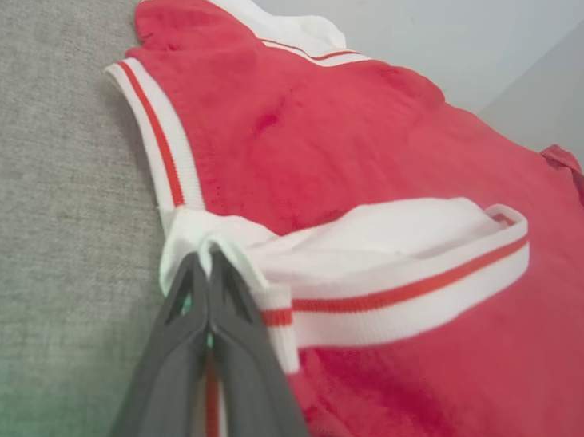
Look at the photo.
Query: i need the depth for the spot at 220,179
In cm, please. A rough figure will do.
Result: 13 cm.
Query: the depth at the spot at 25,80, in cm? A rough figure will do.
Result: 11 cm.
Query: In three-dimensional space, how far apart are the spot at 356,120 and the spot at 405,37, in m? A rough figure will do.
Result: 0.44 m.
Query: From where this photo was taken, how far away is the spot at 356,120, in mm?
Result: 207 mm.
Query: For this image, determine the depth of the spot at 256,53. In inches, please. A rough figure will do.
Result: 7 in.
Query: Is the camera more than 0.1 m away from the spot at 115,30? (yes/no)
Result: Yes.
